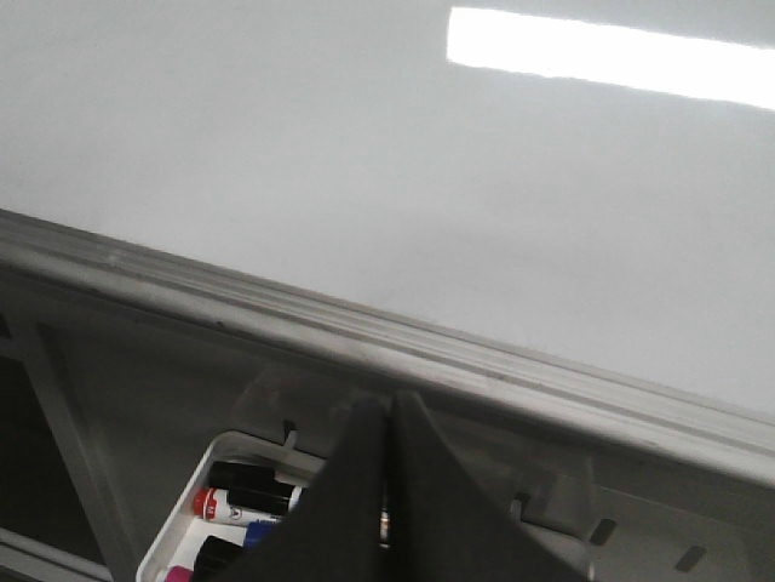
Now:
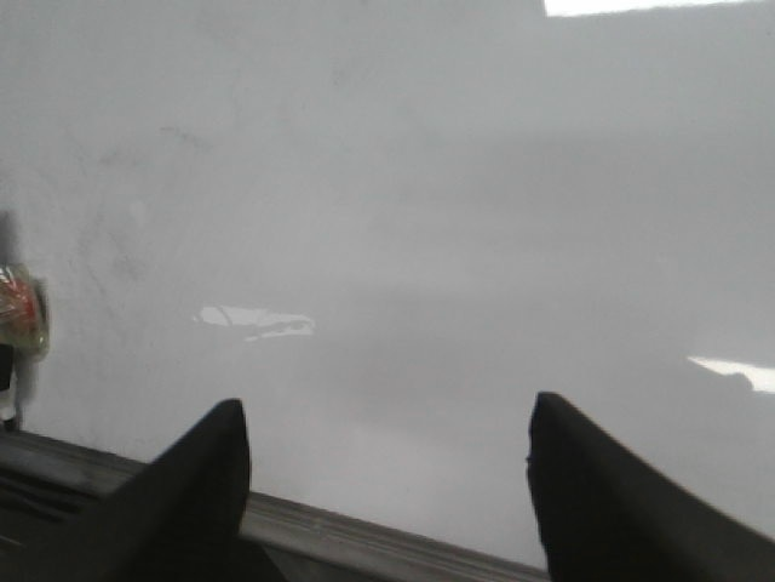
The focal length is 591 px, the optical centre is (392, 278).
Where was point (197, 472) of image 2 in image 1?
on the gripper
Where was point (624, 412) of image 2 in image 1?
[477, 148]
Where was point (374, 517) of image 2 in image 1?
[185, 254]
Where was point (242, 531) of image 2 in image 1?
[19, 261]
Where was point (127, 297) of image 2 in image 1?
out of view
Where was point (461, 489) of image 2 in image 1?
[293, 227]
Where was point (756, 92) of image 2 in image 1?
out of view
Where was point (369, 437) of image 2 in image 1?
[198, 165]
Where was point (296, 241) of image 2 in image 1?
out of view
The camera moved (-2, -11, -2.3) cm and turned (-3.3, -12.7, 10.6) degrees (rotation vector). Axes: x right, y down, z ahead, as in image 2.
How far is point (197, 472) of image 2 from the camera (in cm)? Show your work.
In image 1: it moves with the camera, so can't triangulate
Depth ≈ 8.7 cm
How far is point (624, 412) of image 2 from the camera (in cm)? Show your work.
In image 1: (477, 148)
Lens distortion: small
Corrected for the turn = (477, 148) rotated by (3.3, 12.7, -10.6) degrees = (588, 77)
Parallax in y = 77 - 412 = -335 px
Pixels from centre = 77 - 278 = -201 px
Depth = (focal length · move down - pixels from centre · move ahead) / parallax = (591 · (-11) - (-201) · (-2.3)) / (-335) = (-6501 - 462.3) / (-335) = -6963.3 / (-335) = 20.8 cm
